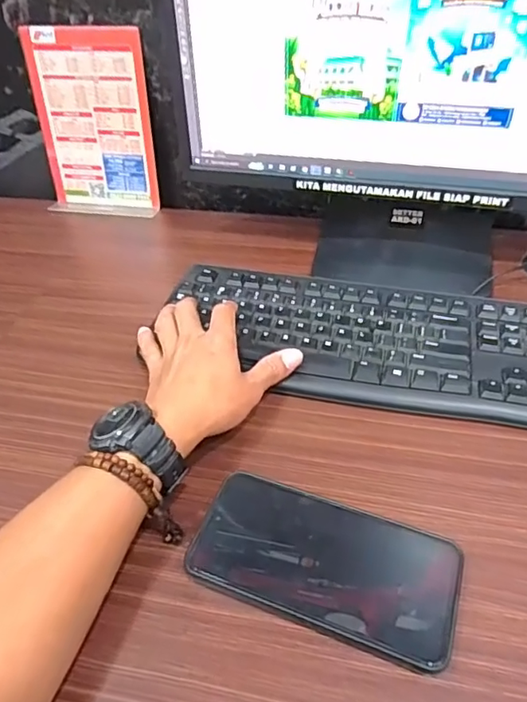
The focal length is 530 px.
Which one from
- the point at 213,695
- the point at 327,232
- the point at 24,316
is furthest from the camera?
the point at 327,232

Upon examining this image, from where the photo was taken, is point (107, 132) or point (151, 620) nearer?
point (151, 620)

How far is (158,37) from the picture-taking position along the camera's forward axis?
606mm

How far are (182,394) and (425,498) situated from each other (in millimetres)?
184

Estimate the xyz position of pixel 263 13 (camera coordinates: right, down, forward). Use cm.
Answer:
(0.0, -30.6, 48.0)

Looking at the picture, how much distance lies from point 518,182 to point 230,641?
1.546 feet

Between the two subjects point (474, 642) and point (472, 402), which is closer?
point (474, 642)

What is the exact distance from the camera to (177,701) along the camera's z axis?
0.940ft

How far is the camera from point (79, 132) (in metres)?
0.681

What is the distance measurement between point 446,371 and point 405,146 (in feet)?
0.756

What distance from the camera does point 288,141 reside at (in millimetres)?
544

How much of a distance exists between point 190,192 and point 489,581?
58.8 centimetres

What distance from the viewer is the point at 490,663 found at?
0.963 feet

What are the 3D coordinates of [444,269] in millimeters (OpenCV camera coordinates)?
(193, -87, 563)

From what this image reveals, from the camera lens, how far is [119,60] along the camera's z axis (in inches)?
24.65

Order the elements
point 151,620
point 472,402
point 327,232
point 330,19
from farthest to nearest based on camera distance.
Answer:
point 327,232 → point 330,19 → point 472,402 → point 151,620

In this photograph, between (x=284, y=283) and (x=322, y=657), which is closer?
(x=322, y=657)

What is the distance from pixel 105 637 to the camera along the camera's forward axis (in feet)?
1.022

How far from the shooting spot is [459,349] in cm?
45.8

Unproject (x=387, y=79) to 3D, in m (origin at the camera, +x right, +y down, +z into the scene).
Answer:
(0.114, -0.250, 0.485)

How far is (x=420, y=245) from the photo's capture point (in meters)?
0.587

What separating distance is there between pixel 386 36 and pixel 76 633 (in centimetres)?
51.2
